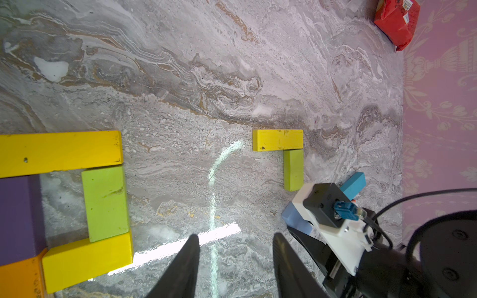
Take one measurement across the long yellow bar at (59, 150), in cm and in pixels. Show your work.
Actual span ≈ 2.9 cm
Opposite edges: (59, 132), (61, 170)
Span in pixels = √((61 - 59)² + (170 - 132)²) = 38 px
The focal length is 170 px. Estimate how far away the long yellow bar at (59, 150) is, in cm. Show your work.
Depth = focal length · actual span / span in pixels = 170 · 2.9 / 38 = 13.0 cm
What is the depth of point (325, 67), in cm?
31.5
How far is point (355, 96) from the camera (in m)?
0.365
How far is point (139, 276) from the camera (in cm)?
17.9
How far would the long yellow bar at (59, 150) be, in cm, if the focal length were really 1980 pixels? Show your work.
Depth = focal length · actual span / span in pixels = 1980 · 2.9 / 38 = 151.1 cm
